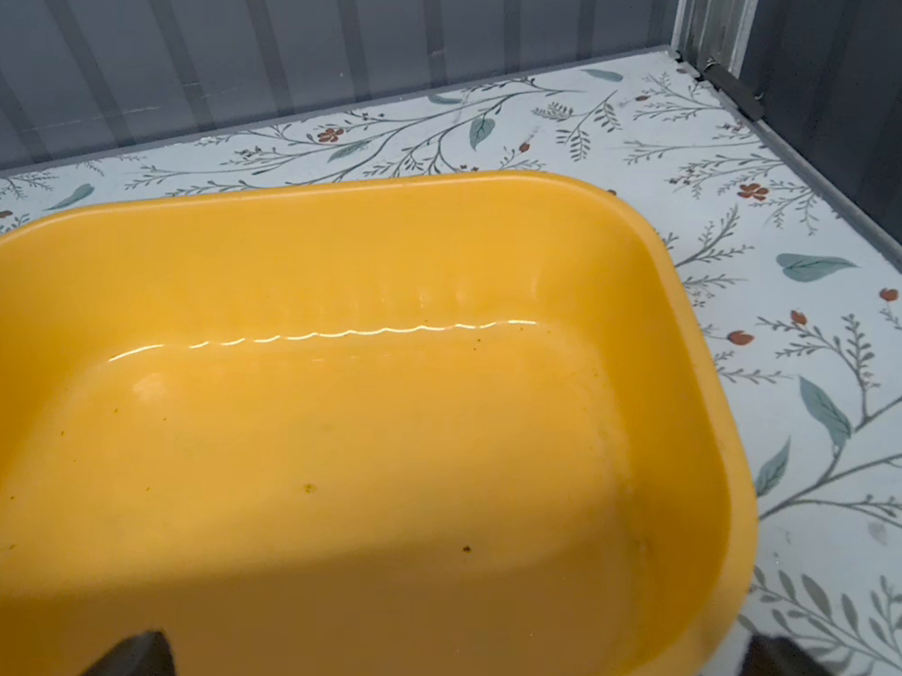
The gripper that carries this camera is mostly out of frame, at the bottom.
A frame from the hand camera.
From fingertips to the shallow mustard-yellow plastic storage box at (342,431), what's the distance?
Approx. 14.8 cm.
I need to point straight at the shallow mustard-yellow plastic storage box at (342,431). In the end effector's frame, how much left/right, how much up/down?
Left 4.9 cm; down 5.1 cm.
